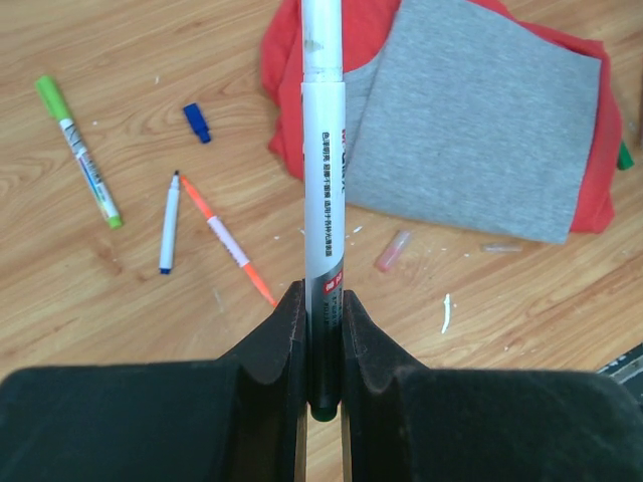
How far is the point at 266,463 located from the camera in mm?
64

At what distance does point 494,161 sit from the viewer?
0.322 m

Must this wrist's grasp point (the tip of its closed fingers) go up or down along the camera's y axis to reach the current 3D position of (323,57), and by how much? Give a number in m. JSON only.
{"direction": "up", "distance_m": 0.057}

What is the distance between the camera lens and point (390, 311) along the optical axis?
0.338 metres

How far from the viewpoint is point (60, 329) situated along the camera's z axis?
0.313m

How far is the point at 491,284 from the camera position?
34.8 cm

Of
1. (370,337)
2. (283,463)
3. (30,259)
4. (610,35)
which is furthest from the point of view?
(610,35)

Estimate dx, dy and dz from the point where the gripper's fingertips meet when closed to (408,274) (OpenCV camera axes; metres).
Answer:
(0.071, 0.008, 0.193)

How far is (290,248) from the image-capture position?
1.102 feet

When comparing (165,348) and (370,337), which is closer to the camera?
(370,337)

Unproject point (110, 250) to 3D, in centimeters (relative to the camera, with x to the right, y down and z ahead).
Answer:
(-18.0, 0.5, 32.3)

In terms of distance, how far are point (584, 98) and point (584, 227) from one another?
0.112 m

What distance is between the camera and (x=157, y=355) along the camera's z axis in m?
0.318

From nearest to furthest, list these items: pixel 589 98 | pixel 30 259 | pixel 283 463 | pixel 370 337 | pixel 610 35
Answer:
pixel 283 463 < pixel 370 337 < pixel 30 259 < pixel 589 98 < pixel 610 35

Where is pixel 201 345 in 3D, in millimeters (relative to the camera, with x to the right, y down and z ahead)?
(-104, 83, 321)

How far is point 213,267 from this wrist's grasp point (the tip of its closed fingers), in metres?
0.203

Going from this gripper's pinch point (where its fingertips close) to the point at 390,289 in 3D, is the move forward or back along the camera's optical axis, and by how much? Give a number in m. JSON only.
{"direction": "forward", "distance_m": 0.190}

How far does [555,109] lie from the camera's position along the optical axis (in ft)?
1.084

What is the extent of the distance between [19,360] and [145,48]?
28.1 centimetres

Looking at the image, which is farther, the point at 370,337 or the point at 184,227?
the point at 184,227

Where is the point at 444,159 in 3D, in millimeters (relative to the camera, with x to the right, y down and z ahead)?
(95, -69, 318)

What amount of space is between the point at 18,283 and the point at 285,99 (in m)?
0.262

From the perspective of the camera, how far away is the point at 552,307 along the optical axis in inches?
13.79

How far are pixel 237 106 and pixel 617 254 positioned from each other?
1.224 ft

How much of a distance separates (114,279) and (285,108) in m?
0.198

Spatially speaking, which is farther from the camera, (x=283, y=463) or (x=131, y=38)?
(x=131, y=38)

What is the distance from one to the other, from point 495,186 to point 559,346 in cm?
15.7
